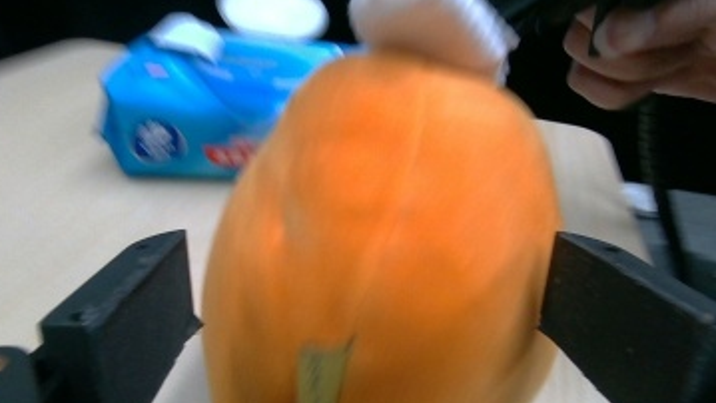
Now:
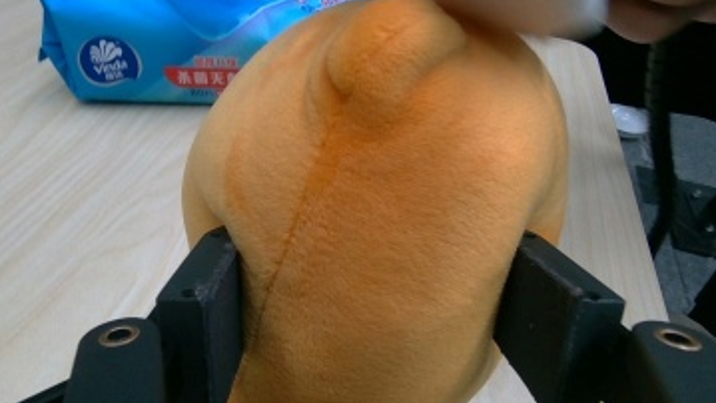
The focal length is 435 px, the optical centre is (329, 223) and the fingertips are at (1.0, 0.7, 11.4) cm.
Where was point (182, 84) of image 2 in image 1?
[219, 162]
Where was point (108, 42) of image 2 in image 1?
[158, 126]
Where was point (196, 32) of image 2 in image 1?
[235, 117]
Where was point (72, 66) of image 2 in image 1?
[125, 146]
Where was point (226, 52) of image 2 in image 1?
[260, 134]
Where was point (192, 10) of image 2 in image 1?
[233, 99]
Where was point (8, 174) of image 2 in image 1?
[60, 243]
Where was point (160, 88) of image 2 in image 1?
[200, 165]
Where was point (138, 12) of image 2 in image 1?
[186, 101]
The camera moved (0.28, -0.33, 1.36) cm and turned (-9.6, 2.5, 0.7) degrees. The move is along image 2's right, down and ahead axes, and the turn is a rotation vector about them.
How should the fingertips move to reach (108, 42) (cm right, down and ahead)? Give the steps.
In image 1: (158, 126)
Lens distortion: small
Without the rotation = (158, 126) rotated by (9.6, -2.5, -0.7) degrees = (124, 45)
Disparity in x = 124 - 108 = 16 px
Pixels from centre = 124 - 329 = -205 px
Depth = (focal length * move right - pixels from centre * move ahead) / disparity = (435 * 0.28 - (-205) * 1.36) / 16 = (121.8 - (-278.8)) / 16 = 400.6 / 16 = 25.0 cm
Right of the camera: about -12.8 cm
Down from the camera: about -10.6 cm
From the fingertips = (right, down, depth) - fingertips = (-12.8, -10.6, 25.0) - (1.0, 0.7, 11.4) = (-13.8, -11.3, 13.6) cm
Would closing now pinch that exact spot? no
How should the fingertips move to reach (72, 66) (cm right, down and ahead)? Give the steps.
In image 1: (125, 146)
Lens distortion: small
Without the rotation = (125, 146) rotated by (9.6, -2.5, -0.7) degrees = (90, 68)
Disparity in x = 90 - 72 = 18 px
Pixels from centre = 90 - 329 = -239 px
Depth = (focal length * move right - pixels from centre * move ahead) / disparity = (435 * 0.28 - (-239) * 1.36) / 18 = (121.8 - (-325.04)) / 18 = 446.84 / 18 = 24.8 cm
Right of the camera: about -14.8 cm
Down from the camera: about -9.1 cm
From the fingertips = (right, down, depth) - fingertips = (-14.8, -9.1, 24.8) - (1.0, 0.7, 11.4) = (-15.8, -9.8, 13.4) cm
Would closing now pinch that exact spot? no
